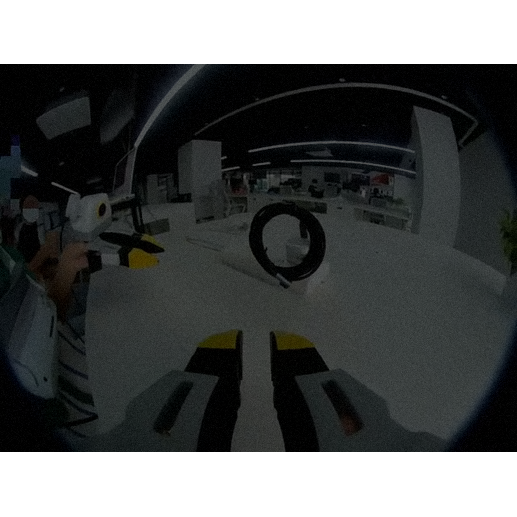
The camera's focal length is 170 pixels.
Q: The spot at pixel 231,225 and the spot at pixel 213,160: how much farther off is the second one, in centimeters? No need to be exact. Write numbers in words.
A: three hundred sixty-seven centimetres
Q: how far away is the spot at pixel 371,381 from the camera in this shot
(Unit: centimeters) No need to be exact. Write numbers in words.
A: ten centimetres
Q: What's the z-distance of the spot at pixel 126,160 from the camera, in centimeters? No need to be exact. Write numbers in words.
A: fifty-eight centimetres
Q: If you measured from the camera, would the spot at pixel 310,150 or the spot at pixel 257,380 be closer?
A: the spot at pixel 257,380
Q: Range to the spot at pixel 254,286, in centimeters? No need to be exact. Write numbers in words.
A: twenty-seven centimetres
